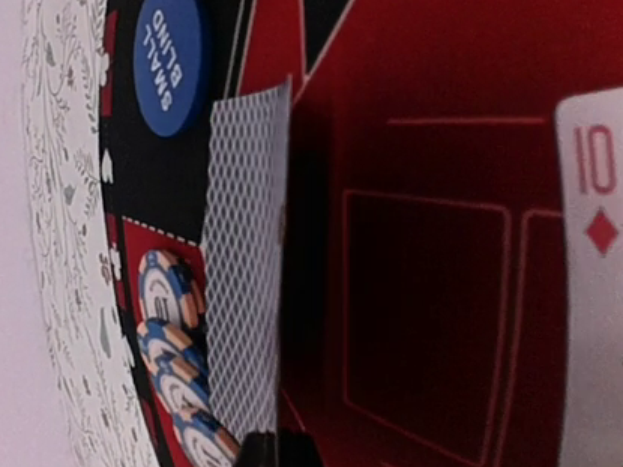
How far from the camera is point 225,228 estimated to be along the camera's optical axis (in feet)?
0.407

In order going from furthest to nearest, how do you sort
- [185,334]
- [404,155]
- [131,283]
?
[131,283]
[185,334]
[404,155]

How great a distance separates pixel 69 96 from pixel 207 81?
169 millimetres

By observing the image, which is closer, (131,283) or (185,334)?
(185,334)

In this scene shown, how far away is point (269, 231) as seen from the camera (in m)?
0.106

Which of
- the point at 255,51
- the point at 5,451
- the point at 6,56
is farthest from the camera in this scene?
the point at 5,451

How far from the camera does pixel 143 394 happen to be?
214 mm

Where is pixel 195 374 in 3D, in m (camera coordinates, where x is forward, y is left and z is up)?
(0.138, 0.032, -0.040)

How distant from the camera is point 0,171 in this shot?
1.273 feet

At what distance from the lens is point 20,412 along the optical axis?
1.406ft

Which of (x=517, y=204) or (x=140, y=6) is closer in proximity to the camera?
(x=517, y=204)

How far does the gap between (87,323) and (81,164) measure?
10.1cm

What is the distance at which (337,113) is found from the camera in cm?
9.3

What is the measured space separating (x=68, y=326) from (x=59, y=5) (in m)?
0.222

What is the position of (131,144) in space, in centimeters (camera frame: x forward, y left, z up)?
(17.5, 6.5, 3.2)

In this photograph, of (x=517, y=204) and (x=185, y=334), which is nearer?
(x=517, y=204)

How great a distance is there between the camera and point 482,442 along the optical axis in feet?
0.257

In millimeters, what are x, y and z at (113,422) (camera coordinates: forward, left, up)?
(284, 119, -118)

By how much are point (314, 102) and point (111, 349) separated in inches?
8.06

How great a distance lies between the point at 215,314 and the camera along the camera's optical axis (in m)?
0.133

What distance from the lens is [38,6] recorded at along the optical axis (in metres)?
0.309

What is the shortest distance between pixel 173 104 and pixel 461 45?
91mm

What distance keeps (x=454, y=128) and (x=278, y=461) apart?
6.3cm
